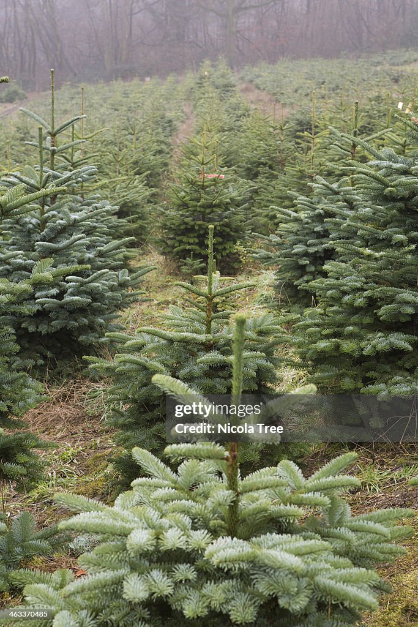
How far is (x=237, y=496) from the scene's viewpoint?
152 centimetres

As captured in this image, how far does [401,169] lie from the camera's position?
364 centimetres

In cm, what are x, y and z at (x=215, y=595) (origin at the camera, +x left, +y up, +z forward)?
(-2, -72, 136)

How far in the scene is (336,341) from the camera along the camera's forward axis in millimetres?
3547

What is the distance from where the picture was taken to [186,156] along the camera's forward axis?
1136 centimetres

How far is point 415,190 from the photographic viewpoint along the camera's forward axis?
3.50 meters

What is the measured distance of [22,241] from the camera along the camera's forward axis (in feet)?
15.0

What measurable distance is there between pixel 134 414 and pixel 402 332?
72.4 inches

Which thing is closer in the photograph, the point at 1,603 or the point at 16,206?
the point at 1,603

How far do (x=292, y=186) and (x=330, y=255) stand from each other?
6.82 feet

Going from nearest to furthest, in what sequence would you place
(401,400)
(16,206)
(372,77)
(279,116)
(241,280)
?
1. (16,206)
2. (401,400)
3. (241,280)
4. (279,116)
5. (372,77)

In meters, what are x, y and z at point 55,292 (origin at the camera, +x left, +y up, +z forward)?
(1.23, 0.16, 4.27)

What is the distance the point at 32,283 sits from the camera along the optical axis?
3.67m

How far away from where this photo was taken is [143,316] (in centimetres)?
620

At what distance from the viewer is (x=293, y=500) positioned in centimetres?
156

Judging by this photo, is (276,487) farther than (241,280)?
No

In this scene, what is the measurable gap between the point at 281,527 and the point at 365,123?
507 inches

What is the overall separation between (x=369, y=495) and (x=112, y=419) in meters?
1.59

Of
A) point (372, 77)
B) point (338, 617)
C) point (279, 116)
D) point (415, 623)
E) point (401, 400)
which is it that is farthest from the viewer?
point (372, 77)

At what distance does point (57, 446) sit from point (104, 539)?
4.54 feet

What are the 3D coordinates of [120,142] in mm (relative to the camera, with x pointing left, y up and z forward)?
(2044, 3927, 12258)

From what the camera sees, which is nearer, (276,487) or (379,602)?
(276,487)

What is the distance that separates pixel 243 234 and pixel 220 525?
247 inches
